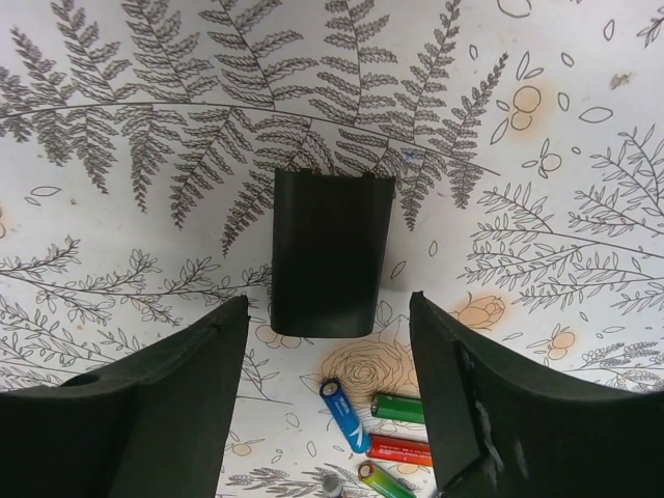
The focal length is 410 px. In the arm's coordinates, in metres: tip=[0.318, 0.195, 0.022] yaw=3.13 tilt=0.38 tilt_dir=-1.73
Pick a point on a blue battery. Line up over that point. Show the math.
Blue battery: pixel (333, 394)
Spot straight below the gripper: (328, 305)
Offset right in the image ≈ 0.003 m
Offset up in the image ≈ -0.048 m
Image right, in the arm's axes = (cos(yaw), sin(yaw)) = (cos(3.13), sin(3.13)) = (-1.000, 0.012)
Image up, in the arm's axes = (-sin(yaw), cos(yaw)) = (-0.012, -1.000)
Move = offset right * image right + offset up * image up = 0.003 * (-1.000, 0.012) + (-0.048) * (-0.012, -1.000) = (-0.002, 0.048) m
New position = tip + move = (0.318, 0.195) + (-0.002, 0.048) = (0.316, 0.243) m
Distance to move = sqrt((-0.002)^2 + 0.048^2) = 0.048 m
Lined up already (within 0.02 m)? 0.048 >= 0.02, so no
